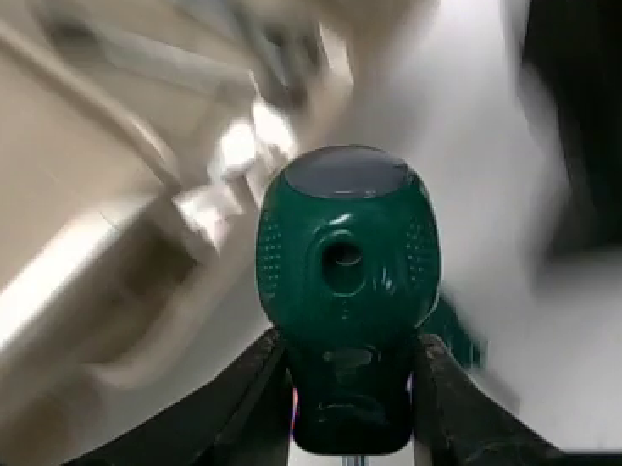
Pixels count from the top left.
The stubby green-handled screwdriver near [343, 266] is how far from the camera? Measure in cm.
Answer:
about 11.2 cm
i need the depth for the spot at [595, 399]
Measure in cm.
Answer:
about 35.7 cm
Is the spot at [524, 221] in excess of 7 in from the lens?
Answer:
yes
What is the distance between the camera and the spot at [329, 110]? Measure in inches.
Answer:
about 14.6 in
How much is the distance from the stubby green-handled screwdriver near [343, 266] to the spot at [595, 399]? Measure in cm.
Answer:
about 30.2 cm
